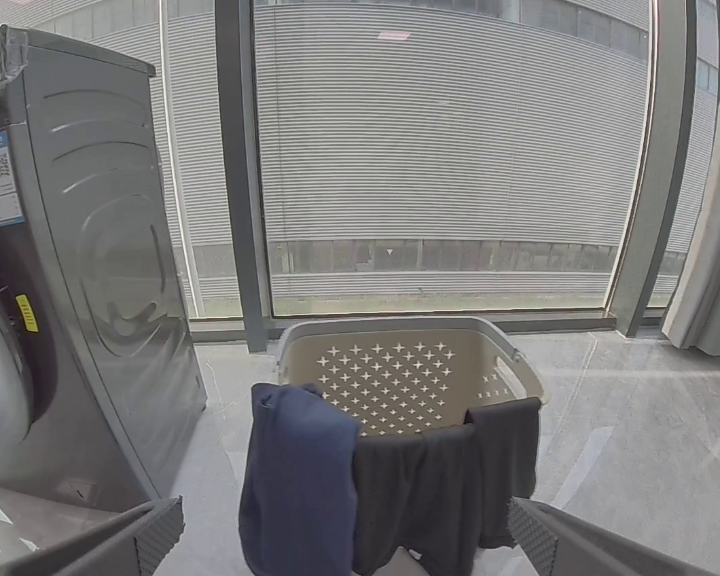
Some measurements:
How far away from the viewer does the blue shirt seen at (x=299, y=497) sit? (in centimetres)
That's 36.8 cm.
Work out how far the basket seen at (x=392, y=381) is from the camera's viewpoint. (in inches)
I'd say 26.7 in.
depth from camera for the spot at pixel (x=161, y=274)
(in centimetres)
Roughly 67.0 cm from the viewpoint.
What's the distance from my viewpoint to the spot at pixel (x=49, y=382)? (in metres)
That's 0.401 m.
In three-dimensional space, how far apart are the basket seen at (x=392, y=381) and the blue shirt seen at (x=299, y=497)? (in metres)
Roughly 0.343 m.
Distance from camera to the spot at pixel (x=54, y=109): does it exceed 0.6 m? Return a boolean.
False
